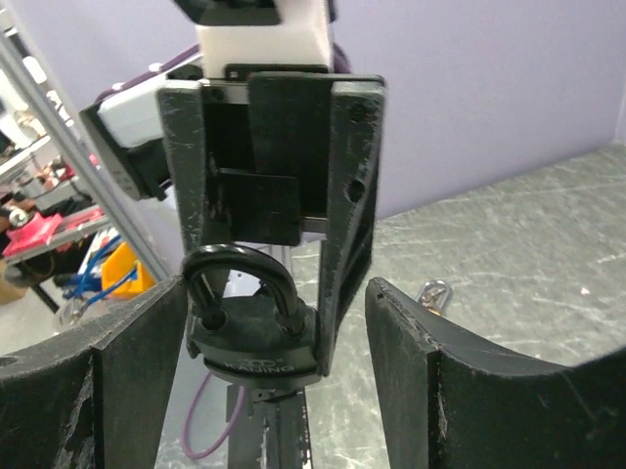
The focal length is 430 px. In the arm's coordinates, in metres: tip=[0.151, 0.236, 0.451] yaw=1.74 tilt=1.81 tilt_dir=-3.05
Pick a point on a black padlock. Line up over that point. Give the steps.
Black padlock: pixel (252, 332)
Going straight down, the gripper lands at: (276, 285)
Gap right in the picture: about -0.022 m
Gap up in the picture: about 0.009 m, ignoring height (the point only appears below the landing spot because of the viewpoint)
Picture right, in the arm's axes = (cos(yaw), sin(yaw)) = (cos(1.74), sin(1.74)) = (-0.168, 0.986)
Picture up, in the arm's axes = (-sin(yaw), cos(yaw)) = (-0.986, -0.168)
Move = gap right * picture right + gap up * picture up = -0.022 * (-0.168, 0.986) + 0.009 * (-0.986, -0.168) = (-0.005, -0.023) m
New position = tip + move = (0.151, 0.236) + (-0.005, -0.023) = (0.146, 0.213) m
Length of the move = sqrt((-0.005)^2 + (-0.023)^2) = 0.024 m
Lined up before the move (within 0.02 m)? 0.024 >= 0.02, so no
